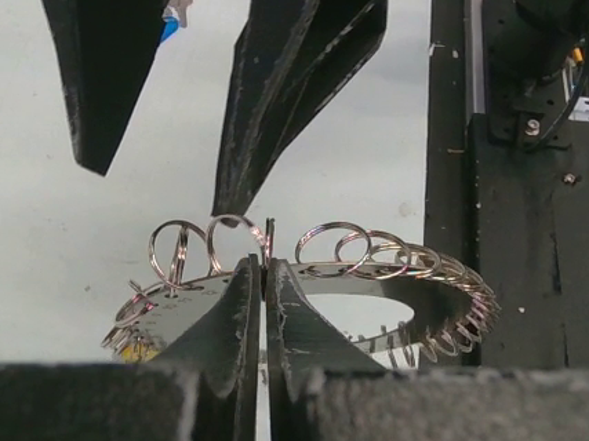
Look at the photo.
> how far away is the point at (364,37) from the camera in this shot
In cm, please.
about 16.8 cm
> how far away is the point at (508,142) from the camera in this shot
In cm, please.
about 47.7 cm
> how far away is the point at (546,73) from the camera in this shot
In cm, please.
about 49.2 cm
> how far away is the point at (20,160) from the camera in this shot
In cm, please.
about 45.5 cm
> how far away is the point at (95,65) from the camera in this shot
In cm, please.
about 15.8 cm
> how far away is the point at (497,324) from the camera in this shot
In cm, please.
about 40.0 cm
